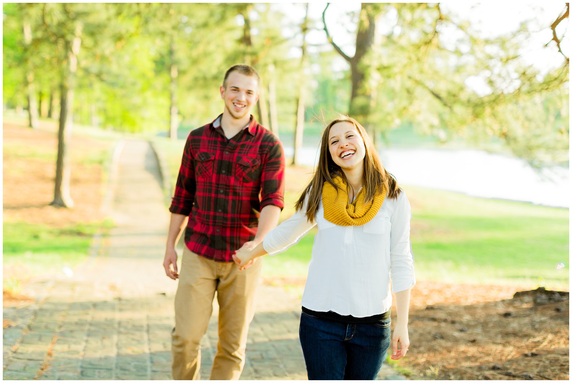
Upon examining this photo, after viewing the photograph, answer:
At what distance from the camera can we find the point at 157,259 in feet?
35.3

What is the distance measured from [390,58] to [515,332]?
17.8 feet

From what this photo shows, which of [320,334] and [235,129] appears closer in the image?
[320,334]

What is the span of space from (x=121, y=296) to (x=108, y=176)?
578 inches

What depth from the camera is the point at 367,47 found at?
436 inches

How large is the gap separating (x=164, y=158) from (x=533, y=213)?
1751cm

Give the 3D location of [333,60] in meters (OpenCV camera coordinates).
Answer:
(2.05, -5.68, 20.83)

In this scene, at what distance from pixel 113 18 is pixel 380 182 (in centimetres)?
1147

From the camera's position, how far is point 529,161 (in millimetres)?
9273

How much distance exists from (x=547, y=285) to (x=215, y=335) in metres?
5.51

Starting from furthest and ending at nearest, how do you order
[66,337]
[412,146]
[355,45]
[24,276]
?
[412,146] > [355,45] > [24,276] > [66,337]

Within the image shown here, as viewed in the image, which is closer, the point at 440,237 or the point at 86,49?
the point at 86,49

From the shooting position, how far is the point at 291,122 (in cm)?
3856

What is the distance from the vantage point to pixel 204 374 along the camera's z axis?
14.1ft

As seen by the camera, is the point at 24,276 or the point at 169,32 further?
the point at 169,32

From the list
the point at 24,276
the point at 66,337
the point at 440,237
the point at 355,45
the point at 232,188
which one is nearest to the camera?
the point at 232,188

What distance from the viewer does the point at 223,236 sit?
3.23 metres

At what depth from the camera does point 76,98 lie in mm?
35375

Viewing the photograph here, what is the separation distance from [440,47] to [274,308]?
16.9 ft

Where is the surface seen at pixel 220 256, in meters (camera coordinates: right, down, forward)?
(-0.44, 0.43, 3.21)

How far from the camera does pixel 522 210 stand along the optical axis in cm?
2247

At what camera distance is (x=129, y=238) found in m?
13.0

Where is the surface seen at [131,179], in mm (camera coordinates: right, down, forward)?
(-6421, -495, 20016)
